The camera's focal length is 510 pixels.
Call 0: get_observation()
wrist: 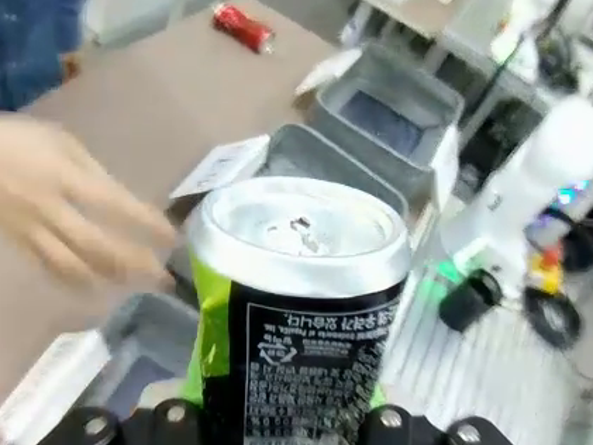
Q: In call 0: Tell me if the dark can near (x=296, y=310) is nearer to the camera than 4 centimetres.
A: No
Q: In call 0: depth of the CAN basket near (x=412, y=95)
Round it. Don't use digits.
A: Ninety-nine centimetres
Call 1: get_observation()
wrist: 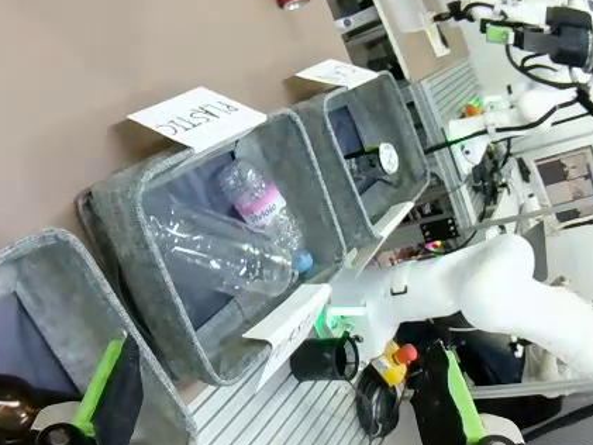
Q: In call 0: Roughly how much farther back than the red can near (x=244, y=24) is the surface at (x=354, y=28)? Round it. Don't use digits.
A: Ninety-nine centimetres
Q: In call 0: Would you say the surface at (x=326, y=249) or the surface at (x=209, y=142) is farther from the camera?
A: The surface at (x=209, y=142)
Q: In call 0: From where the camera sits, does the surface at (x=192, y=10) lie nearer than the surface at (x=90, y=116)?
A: No
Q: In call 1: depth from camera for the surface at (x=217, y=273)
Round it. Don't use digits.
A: Sixty-one centimetres
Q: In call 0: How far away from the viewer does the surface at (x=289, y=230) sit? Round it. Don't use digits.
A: Ten centimetres
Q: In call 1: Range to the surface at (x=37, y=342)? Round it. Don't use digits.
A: Forty-one centimetres
